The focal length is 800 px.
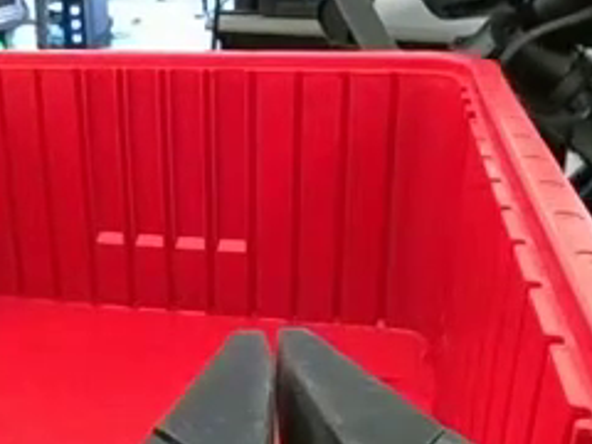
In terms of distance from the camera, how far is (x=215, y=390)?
0.277 feet

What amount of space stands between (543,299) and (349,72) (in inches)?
12.33

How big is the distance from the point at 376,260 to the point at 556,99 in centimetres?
17.9

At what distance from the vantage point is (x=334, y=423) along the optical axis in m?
0.08

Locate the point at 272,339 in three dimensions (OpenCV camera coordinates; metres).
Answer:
(-0.018, 0.079, 0.543)

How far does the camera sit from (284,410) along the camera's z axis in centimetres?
9.4

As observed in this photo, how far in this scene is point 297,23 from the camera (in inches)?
51.31

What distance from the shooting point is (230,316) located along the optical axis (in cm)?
57.7

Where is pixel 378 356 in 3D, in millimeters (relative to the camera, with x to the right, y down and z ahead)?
(51, 86, 522)

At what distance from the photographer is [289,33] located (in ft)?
4.18

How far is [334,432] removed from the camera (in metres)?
0.08

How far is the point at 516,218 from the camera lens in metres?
0.29

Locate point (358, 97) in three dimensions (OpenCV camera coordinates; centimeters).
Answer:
(3.8, -8.0, 52.2)

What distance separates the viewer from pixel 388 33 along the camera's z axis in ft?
2.31

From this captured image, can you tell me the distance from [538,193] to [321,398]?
8.70 inches
